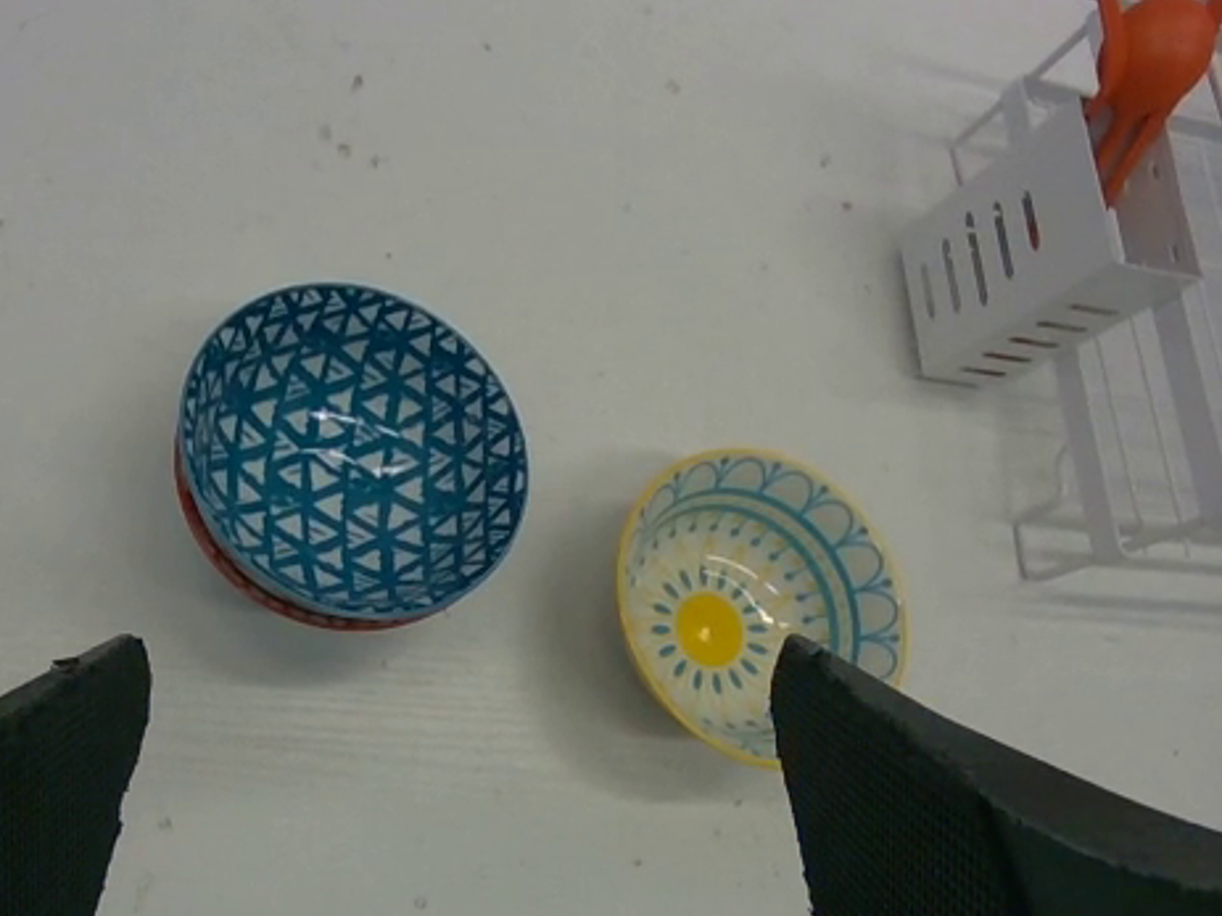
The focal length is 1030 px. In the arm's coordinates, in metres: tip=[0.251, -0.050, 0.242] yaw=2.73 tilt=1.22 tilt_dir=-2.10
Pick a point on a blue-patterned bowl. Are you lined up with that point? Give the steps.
Blue-patterned bowl: at (352, 450)
Spot straight below the gripper: (275, 832)
Gap right in the picture ≈ 0.016 m
Gap up in the picture ≈ 0.134 m
Picture right, in the arm's axes = (cos(yaw), sin(yaw)) = (cos(2.73), sin(2.73)) = (-0.916, 0.400)
Picture up, in the arm's axes = (-sin(yaw), cos(yaw)) = (-0.400, -0.916)
Move = gap right × picture right + gap up × picture up = 0.016 × (-0.916, 0.400) + 0.134 × (-0.400, -0.916) = (-0.068, -0.116) m
New position = tip + move = (0.251, -0.050) + (-0.068, -0.116) = (0.183, -0.166) m
Length of the move = √((-0.068)² + (-0.116)²) = 0.134 m
Lined up (within 0.02 m)? 0.134 ≥ 0.02, so no
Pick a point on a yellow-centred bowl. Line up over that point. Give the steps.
Yellow-centred bowl: at (758, 592)
Spot straight below the gripper: (275, 832)
Gap right in the picture ≈ 0.190 m
Gap up in the picture ≈ 0.099 m
Picture right, in the arm's axes = (cos(yaw), sin(yaw)) = (cos(2.73), sin(2.73)) = (-0.916, 0.400)
Picture up, in the arm's axes = (-sin(yaw), cos(yaw)) = (-0.400, -0.916)
Move = gap right × picture right + gap up × picture up = 0.190 × (-0.916, 0.400) + 0.099 × (-0.400, -0.916) = (-0.214, -0.015) m
New position = tip + move = (0.251, -0.050) + (-0.214, -0.015) = (0.037, -0.065) m
Length of the move = √((-0.214)² + (-0.015)²) = 0.215 m
Already lined up (within 0.02 m)? 0.215 ≥ 0.02, so no
